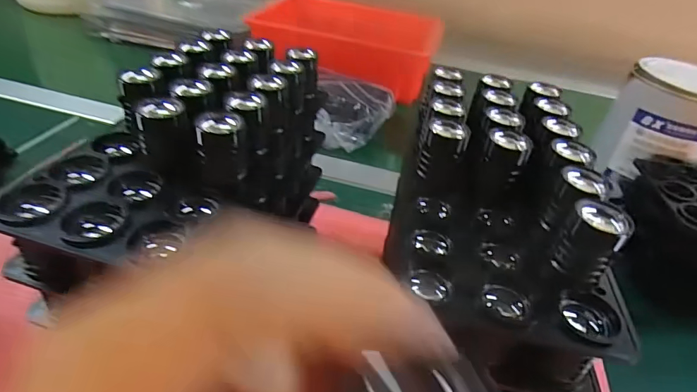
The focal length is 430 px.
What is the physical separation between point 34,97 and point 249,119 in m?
0.564

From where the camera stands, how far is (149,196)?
0.667 feet

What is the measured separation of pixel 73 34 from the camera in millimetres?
873

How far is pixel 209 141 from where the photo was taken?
0.663 feet

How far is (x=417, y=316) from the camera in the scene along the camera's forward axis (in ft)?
0.319

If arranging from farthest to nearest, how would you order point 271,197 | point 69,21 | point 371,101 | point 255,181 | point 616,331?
point 69,21
point 371,101
point 271,197
point 255,181
point 616,331

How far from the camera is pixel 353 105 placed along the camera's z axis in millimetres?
521

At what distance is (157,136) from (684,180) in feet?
1.366

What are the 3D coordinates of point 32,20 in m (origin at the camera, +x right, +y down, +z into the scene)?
(-0.608, -0.337, 0.818)

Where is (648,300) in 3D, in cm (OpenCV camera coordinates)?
(28.0, 9.8, 39.7)

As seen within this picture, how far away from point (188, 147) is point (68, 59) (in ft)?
2.882

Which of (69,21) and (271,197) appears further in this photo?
(69,21)

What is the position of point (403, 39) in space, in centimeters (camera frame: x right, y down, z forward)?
(10.5, -29.9, 81.4)

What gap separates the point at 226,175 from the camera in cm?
20.9

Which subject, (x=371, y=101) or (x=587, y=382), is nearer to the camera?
(x=587, y=382)

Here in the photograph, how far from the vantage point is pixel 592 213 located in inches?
6.85

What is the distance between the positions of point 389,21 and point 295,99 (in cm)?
61.5

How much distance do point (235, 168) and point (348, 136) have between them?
31.7cm

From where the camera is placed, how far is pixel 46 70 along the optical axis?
86.2 centimetres

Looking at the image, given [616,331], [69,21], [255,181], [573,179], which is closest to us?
[616,331]

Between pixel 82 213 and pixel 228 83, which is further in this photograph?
pixel 228 83

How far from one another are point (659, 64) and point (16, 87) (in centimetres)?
79.5

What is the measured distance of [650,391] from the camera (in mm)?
351
